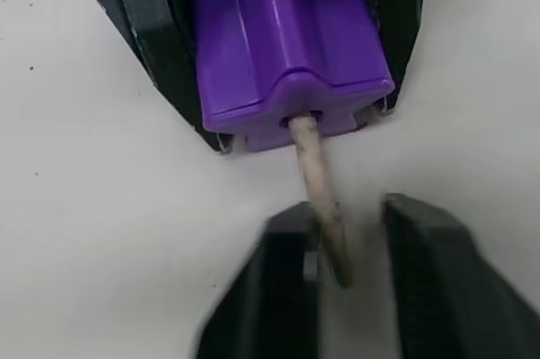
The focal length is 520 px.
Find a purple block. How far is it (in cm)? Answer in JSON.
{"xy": [283, 27], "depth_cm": 8.0}
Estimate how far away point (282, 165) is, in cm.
10.5
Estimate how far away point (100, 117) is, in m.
0.11
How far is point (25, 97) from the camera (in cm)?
10.9
